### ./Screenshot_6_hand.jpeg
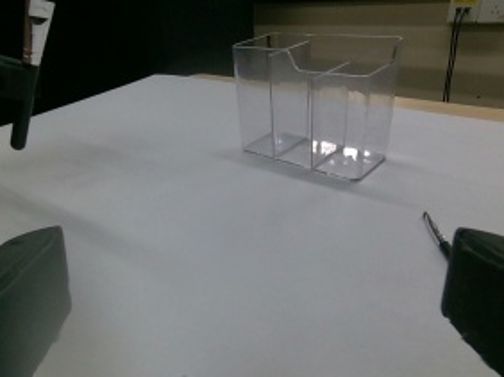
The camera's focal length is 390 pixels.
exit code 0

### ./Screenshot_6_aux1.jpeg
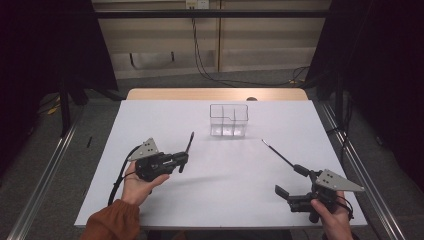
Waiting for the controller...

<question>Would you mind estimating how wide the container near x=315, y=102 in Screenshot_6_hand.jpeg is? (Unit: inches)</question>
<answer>5.2 in.</answer>
